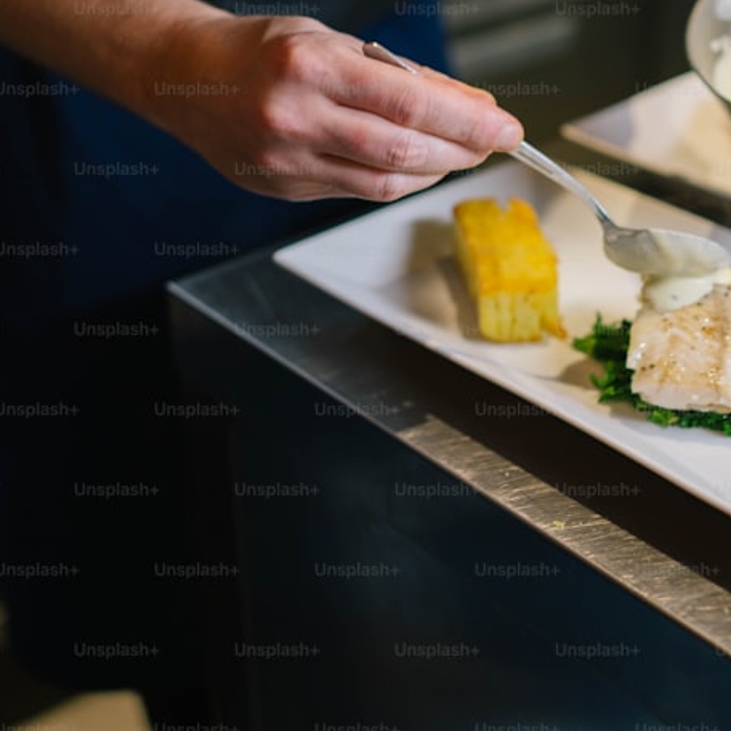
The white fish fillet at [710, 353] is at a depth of 862 millimetres.
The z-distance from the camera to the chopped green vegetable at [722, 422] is 873 millimetres.
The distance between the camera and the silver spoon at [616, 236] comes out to 955 millimetres.
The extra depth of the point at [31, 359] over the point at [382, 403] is 296 millimetres.
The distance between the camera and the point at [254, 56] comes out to 876 millimetres.
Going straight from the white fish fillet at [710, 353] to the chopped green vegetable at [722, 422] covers 32 millimetres.
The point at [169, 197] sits 1193 millimetres from the camera.
